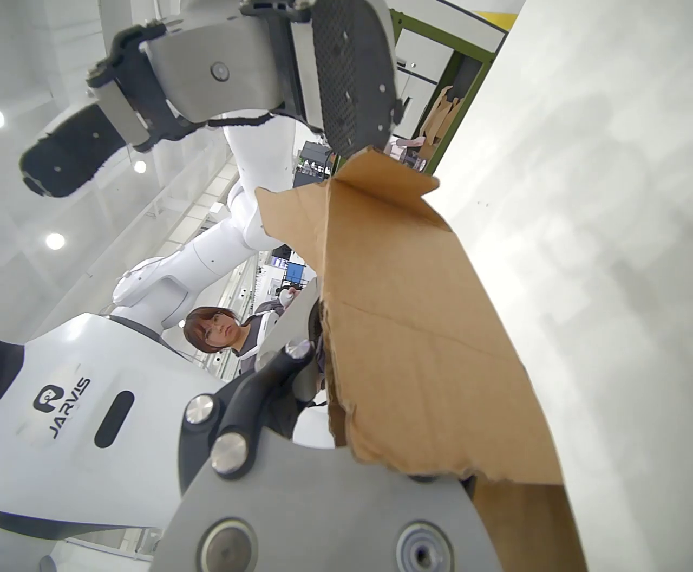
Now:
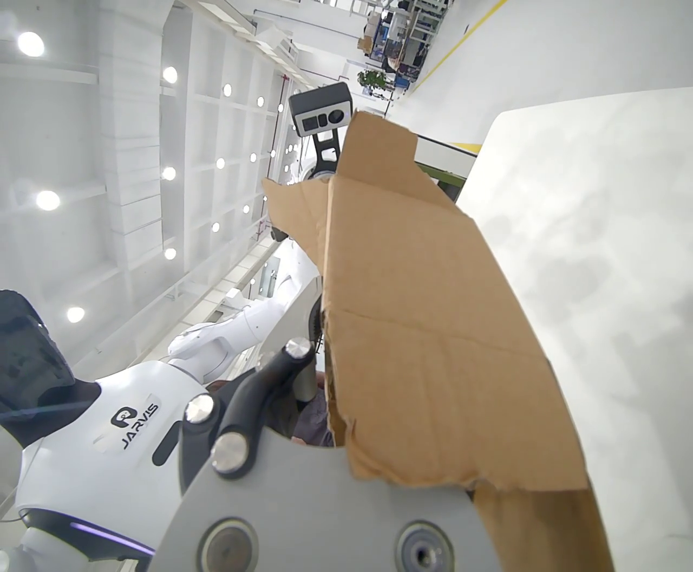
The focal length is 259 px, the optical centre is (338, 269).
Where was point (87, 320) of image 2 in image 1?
[70, 245]
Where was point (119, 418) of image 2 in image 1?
[42, 400]
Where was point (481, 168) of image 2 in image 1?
[534, 24]
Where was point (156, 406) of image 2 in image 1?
[87, 380]
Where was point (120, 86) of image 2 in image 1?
out of view
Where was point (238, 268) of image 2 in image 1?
[218, 179]
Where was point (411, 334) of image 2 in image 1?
moved
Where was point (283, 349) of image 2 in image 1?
on the gripper
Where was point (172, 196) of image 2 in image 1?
hidden
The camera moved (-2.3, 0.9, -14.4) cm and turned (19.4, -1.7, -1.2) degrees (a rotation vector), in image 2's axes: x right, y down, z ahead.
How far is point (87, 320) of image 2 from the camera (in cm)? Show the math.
Match in image 1: (70, 245)
Lens distortion: too large to triangulate
Depth by eye ≈ 390.0 cm
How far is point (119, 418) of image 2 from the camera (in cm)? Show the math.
Match in image 1: (42, 400)
Lens distortion: too large to triangulate
Depth by eye ≈ 35.9 cm
